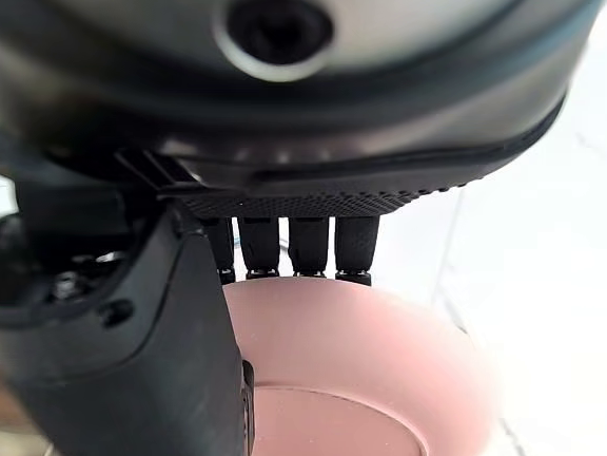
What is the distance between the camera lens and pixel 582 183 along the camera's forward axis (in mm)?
453

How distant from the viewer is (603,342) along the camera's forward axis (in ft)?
1.244

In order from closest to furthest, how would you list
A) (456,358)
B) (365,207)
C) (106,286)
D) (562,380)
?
(106,286)
(365,207)
(456,358)
(562,380)

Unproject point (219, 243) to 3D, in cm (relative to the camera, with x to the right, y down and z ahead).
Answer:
(-3.5, 0.6, 12.9)

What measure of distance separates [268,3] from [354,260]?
4.04 inches

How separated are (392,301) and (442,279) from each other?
0.427 meters

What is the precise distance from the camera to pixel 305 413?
14.1 centimetres

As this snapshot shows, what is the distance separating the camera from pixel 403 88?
4.8 cm

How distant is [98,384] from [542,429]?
1.682 feet

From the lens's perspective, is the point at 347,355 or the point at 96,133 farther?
the point at 347,355

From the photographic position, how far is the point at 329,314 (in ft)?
0.355

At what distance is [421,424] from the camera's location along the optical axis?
0.351 feet

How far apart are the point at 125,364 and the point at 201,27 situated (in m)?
0.050

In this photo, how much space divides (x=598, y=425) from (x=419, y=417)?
423 mm

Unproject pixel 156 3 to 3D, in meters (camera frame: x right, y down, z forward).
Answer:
(-0.018, -0.027, 0.039)

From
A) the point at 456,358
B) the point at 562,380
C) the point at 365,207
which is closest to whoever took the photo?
the point at 365,207

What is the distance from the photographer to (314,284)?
0.379 ft

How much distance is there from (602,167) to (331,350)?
21.69 inches

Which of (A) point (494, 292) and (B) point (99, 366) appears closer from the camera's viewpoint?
(B) point (99, 366)

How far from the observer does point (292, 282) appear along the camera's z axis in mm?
117

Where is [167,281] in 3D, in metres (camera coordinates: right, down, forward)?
(-0.024, 0.009, 0.056)

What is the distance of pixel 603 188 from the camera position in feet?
1.441
